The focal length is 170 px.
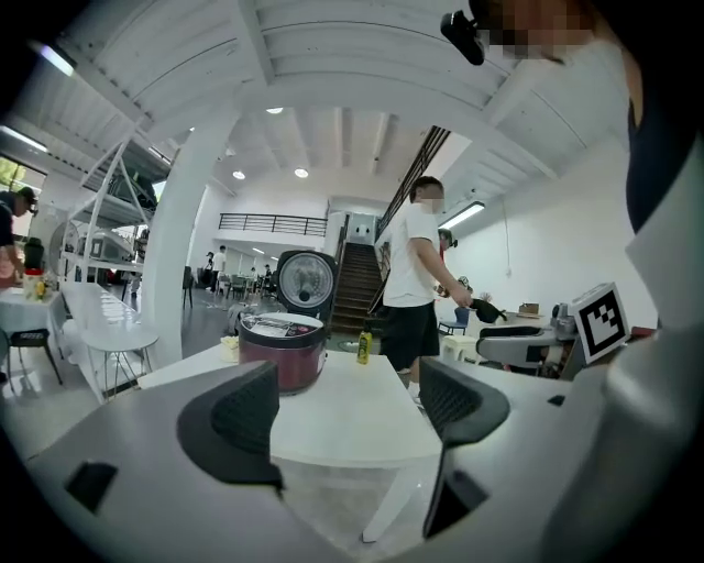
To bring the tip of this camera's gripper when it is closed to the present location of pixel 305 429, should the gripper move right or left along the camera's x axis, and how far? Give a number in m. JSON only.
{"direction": "left", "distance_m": 0.112}

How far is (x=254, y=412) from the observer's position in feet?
0.174

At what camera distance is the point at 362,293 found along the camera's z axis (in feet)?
12.418

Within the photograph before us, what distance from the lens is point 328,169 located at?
5.978 metres

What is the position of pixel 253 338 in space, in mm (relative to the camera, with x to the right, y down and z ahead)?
(-227, 135, 342)

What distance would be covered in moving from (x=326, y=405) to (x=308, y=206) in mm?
6795

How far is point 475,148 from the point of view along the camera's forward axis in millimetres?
1209

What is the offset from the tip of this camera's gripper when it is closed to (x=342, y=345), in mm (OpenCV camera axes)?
(-131, 855, 2092)

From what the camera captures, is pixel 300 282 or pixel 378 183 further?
pixel 378 183

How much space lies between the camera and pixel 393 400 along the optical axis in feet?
1.436

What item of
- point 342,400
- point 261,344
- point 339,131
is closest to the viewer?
point 261,344

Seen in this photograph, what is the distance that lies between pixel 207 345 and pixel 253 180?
22.590 feet

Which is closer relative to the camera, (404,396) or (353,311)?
(404,396)

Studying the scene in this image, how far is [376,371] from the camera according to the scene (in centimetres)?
64.6

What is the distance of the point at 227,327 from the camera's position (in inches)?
74.14

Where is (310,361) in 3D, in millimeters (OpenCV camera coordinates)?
(-106, 211, 401)

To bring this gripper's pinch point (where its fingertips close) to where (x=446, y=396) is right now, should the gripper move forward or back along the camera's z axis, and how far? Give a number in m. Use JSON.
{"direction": "back", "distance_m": 0.049}

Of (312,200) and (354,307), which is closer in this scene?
(354,307)

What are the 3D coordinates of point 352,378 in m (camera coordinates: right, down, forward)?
(0.004, 0.367, 0.564)

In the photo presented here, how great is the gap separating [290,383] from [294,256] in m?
0.489

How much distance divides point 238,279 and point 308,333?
16.939ft

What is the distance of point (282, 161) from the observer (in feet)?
17.046

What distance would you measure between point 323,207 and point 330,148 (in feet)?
7.131

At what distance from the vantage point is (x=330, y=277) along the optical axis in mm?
691

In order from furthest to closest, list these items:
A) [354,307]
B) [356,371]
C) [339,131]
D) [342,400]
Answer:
[339,131] → [354,307] → [356,371] → [342,400]

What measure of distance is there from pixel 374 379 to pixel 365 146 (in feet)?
21.339

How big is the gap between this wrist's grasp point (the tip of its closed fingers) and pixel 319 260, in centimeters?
61.0
